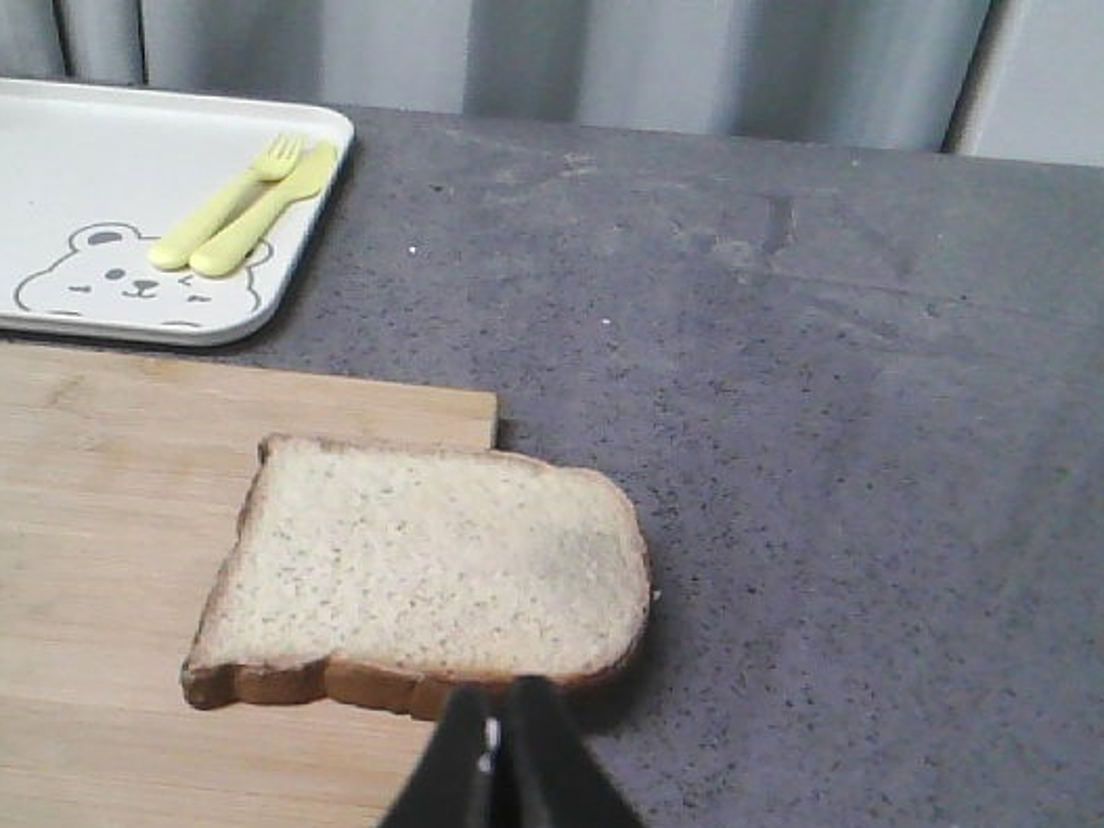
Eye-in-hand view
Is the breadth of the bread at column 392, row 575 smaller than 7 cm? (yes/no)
no
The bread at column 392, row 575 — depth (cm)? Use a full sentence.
The bread at column 392, row 575 appears at a camera distance of 32.7 cm.
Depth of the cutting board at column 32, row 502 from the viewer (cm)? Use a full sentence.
The distance from the camera to the cutting board at column 32, row 502 comes out to 36.7 cm.
